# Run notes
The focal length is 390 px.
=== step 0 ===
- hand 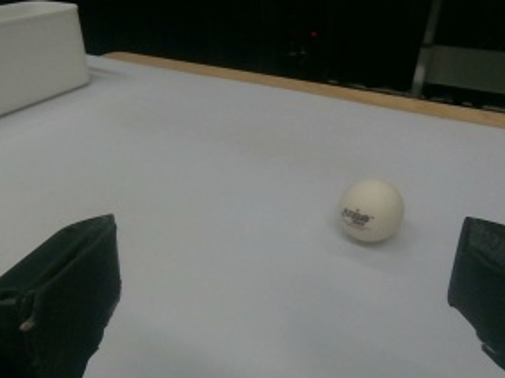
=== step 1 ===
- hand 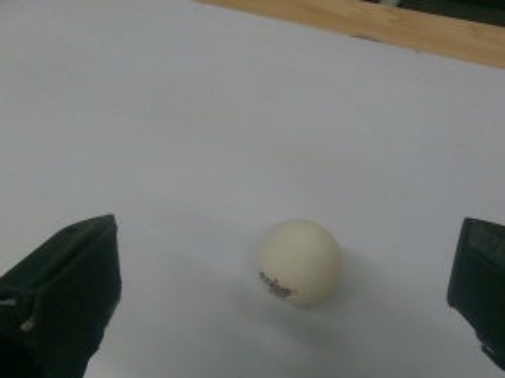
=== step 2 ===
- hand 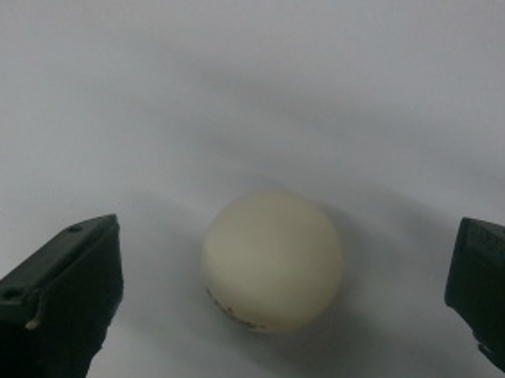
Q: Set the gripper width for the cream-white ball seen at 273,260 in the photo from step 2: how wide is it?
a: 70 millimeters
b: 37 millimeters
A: b
